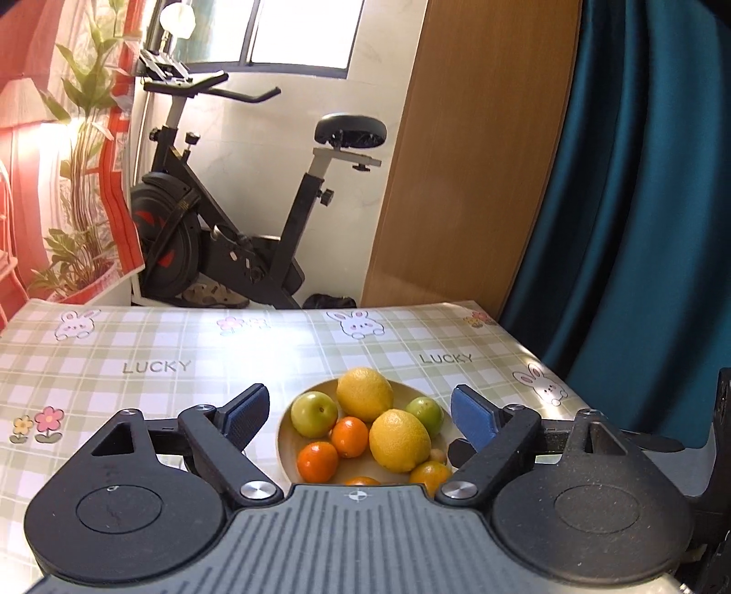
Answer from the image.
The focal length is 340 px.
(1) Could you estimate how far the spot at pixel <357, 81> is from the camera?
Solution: 103.3cm
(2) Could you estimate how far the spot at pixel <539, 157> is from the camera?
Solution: 54.8cm
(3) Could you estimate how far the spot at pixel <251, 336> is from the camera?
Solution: 46.4cm
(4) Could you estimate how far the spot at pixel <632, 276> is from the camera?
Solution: 39.6cm
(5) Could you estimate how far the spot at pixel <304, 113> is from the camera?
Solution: 111.6cm
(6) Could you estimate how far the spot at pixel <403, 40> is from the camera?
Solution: 95.0cm
